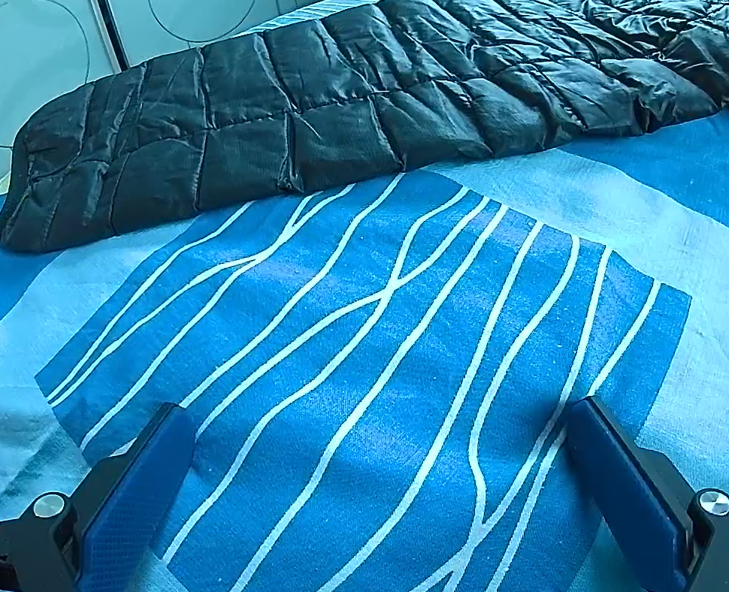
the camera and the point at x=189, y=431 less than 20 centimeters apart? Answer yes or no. yes
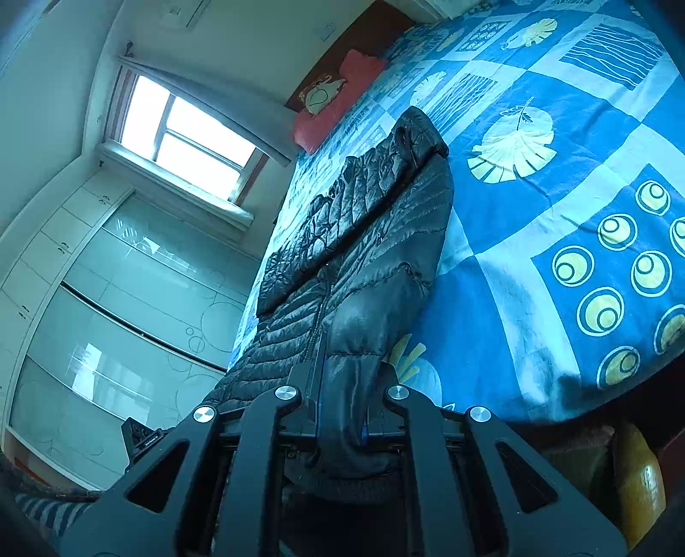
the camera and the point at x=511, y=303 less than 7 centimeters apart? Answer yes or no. no
